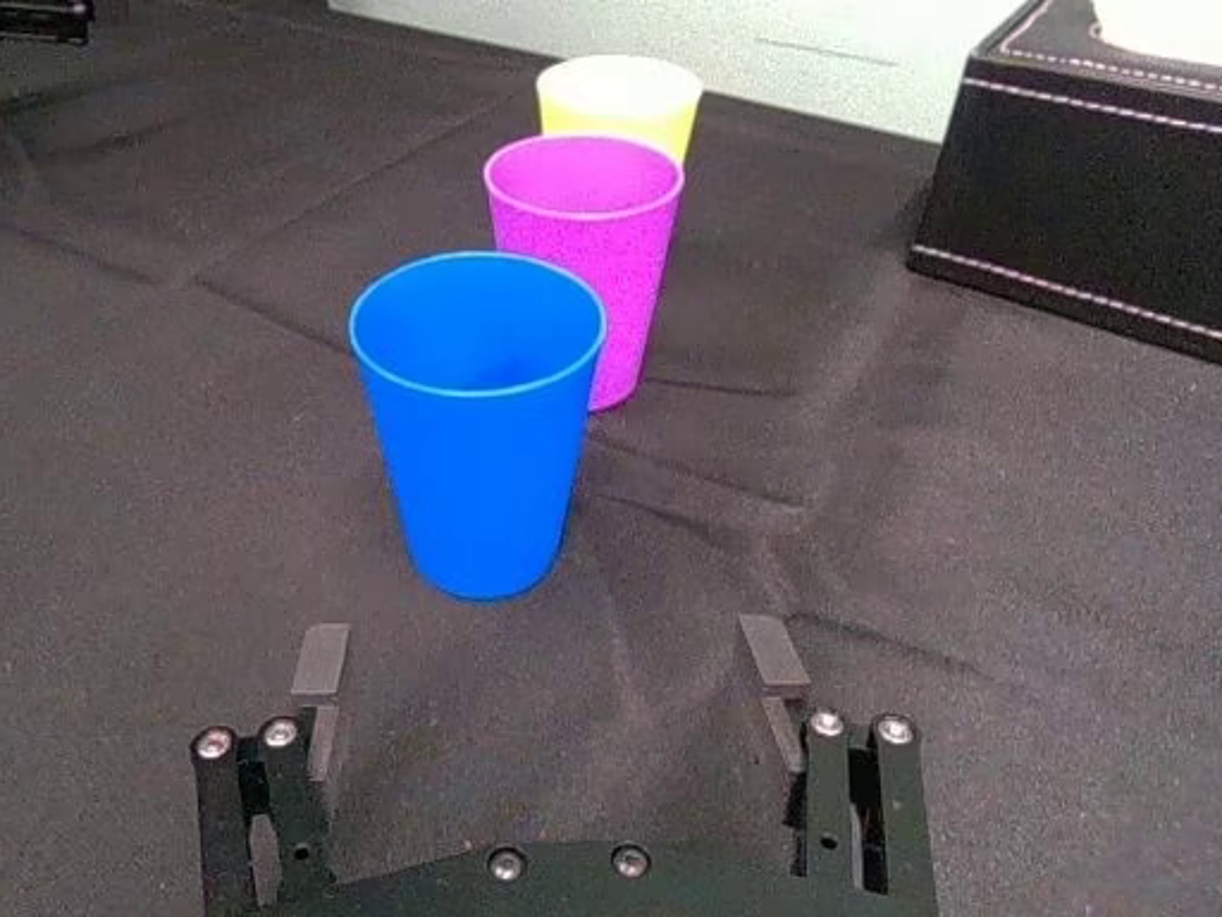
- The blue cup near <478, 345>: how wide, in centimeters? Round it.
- 5 centimeters.
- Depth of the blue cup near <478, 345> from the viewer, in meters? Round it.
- 0.27 meters.
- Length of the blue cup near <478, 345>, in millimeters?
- 93 millimeters.
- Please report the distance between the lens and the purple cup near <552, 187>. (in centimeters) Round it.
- 33 centimeters.
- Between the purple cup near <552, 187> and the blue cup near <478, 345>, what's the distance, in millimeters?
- 88 millimeters.
